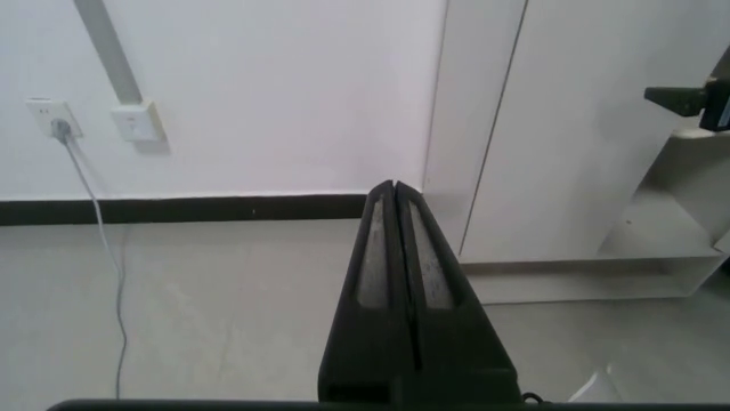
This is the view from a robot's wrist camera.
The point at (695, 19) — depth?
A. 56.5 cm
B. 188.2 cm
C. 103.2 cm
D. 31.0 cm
D
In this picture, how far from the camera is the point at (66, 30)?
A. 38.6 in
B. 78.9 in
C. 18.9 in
C
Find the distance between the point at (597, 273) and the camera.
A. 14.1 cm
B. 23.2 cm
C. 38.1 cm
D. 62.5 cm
D
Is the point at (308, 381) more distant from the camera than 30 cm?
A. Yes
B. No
A
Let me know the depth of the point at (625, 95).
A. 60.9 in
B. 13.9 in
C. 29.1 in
B
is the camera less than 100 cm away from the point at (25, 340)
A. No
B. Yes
B
